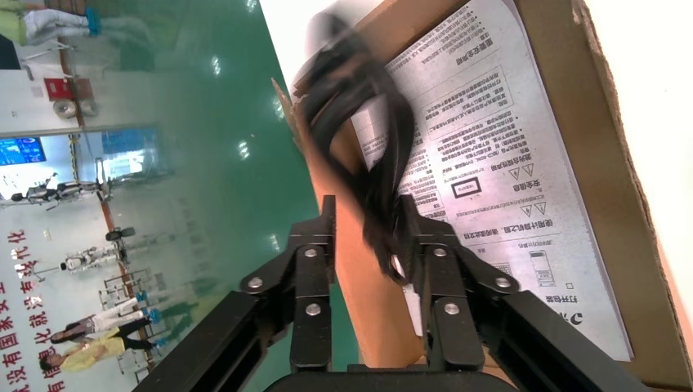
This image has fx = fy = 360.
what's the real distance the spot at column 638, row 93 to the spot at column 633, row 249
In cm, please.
approx. 7.4 cm
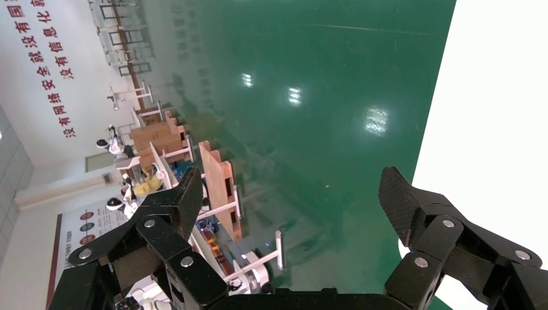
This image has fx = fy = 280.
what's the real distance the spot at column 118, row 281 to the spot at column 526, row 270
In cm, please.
approx. 13.2 cm
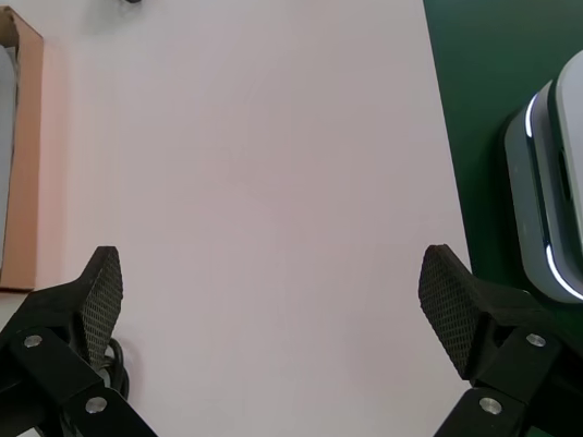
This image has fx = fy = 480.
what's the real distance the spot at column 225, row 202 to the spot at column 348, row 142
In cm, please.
approx. 11.2 cm
